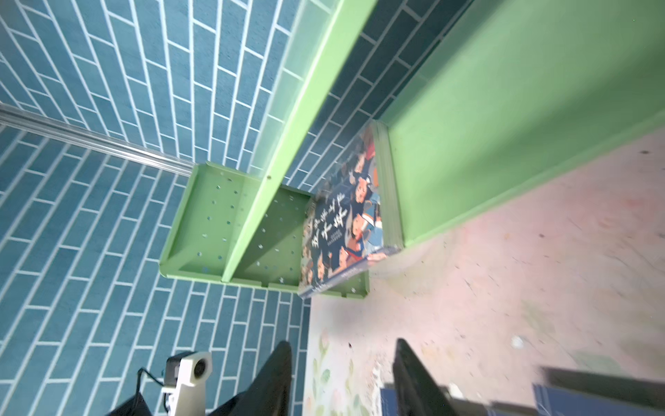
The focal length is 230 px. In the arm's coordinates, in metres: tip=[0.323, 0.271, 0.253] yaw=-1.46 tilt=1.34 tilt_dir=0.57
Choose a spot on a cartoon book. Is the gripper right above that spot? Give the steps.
Cartoon book: pixel (345, 223)
Where the gripper would land: (595, 366)
Gap right in the image ~ -0.129 m
Gap up in the image ~ 0.155 m
Image right, in the arm's axes = (cos(yaw), sin(yaw)) = (cos(-1.46), sin(-1.46)) = (0.111, -0.994)
Image up, in the arm's axes = (-sin(yaw), cos(yaw)) = (0.994, 0.111)
Move = gap right * image right + gap up * image up = -0.129 * (0.111, -0.994) + 0.155 * (0.994, 0.111) = (0.140, 0.145) m
Target = tip + move = (0.323, 0.271) + (0.140, 0.145) = (0.463, 0.416) m
Length of the move = sqrt(0.140**2 + 0.145**2) = 0.202 m
Lined up (within 0.02 m)? 0.202 >= 0.02, so no
